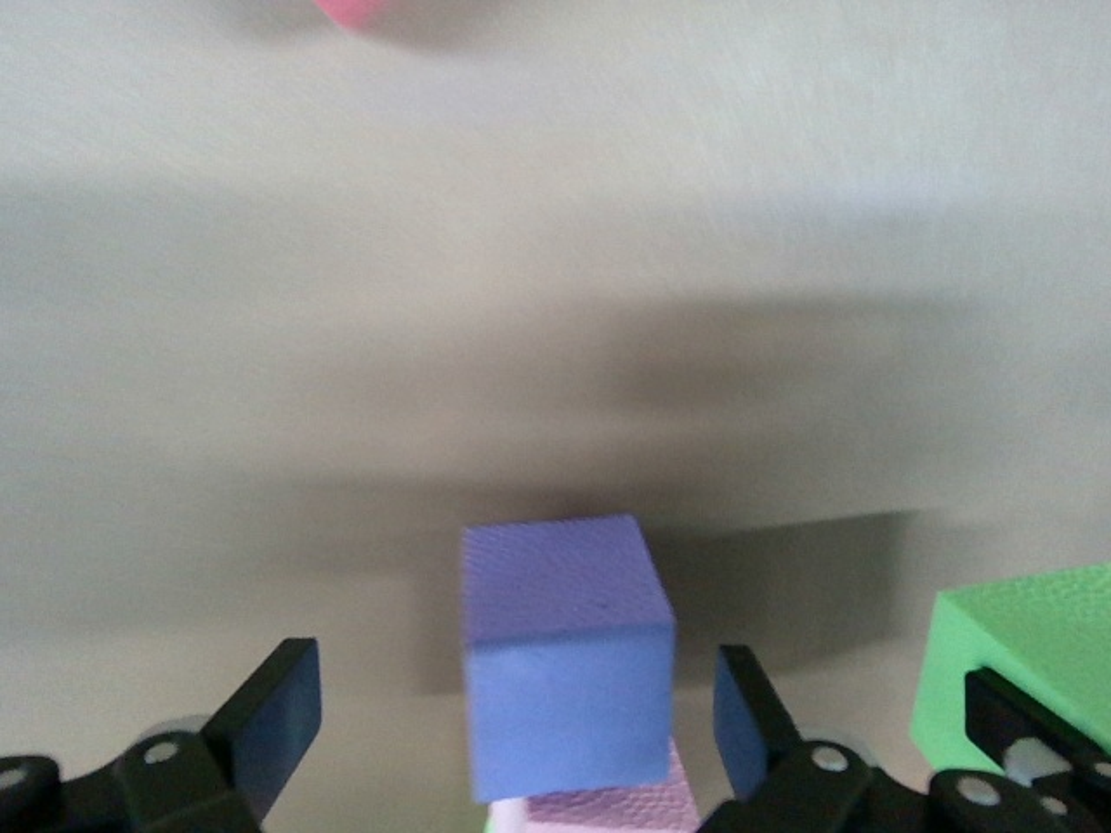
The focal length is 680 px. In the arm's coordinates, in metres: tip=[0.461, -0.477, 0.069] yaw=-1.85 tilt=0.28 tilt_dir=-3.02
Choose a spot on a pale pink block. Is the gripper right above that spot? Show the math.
Pale pink block: at (657, 807)
Where the gripper would land: (516, 653)
Gap right in the picture ≈ 0.041 m
Gap up in the picture ≈ -0.071 m
Picture right, in the arm's axes = (cos(yaw), sin(yaw)) = (cos(-1.85), sin(-1.85)) = (-0.276, -0.961)
Picture up, in the arm's axes = (-sin(yaw), cos(yaw)) = (0.961, -0.276)
Move = gap right * picture right + gap up * picture up = 0.041 * (-0.276, -0.961) + (-0.071) * (0.961, -0.276) = (-0.080, -0.020) m
Target = tip + move = (0.461, -0.477) + (-0.080, -0.020) = (0.381, -0.497) m
Distance to move = sqrt((-0.080)^2 + (-0.020)^2) = 0.082 m
Lined up (within 0.02 m)? 0.082 >= 0.02, so no
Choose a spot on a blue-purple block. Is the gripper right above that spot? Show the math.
Blue-purple block: at (568, 623)
Where the gripper would land: (516, 653)
Gap right in the picture ≈ 0.013 m
Gap up in the picture ≈ 0.006 m
Picture right, in the arm's axes = (cos(yaw), sin(yaw)) = (cos(-1.85), sin(-1.85)) = (-0.276, -0.961)
Picture up, in the arm's axes = (-sin(yaw), cos(yaw)) = (0.961, -0.276)
Move = gap right * picture right + gap up * picture up = 0.013 * (-0.276, -0.961) + 0.006 * (0.961, -0.276) = (0.002, -0.014) m
Target = tip + move = (0.461, -0.477) + (0.002, -0.014) = (0.463, -0.491) m
Distance to move = sqrt(0.002^2 + (-0.014)^2) = 0.014 m
Lined up (within 0.02 m)? 0.014 < 0.02, so yes
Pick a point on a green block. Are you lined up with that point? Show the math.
Green block: at (1035, 629)
Where the gripper would land: (516, 653)
Gap right in the picture ≈ 0.125 m
Gap up in the picture ≈ 0.010 m
Picture right, in the arm's axes = (cos(yaw), sin(yaw)) = (cos(-1.85), sin(-1.85)) = (-0.276, -0.961)
Picture up, in the arm's axes = (-sin(yaw), cos(yaw)) = (0.961, -0.276)
Move = gap right * picture right + gap up * picture up = 0.125 * (-0.276, -0.961) + 0.010 * (0.961, -0.276) = (-0.025, -0.123) m
Target = tip + move = (0.461, -0.477) + (-0.025, -0.123) = (0.436, -0.600) m
Distance to move = sqrt((-0.025)^2 + (-0.123)^2) = 0.126 m
Lined up (within 0.02 m)? 0.126 >= 0.02, so no
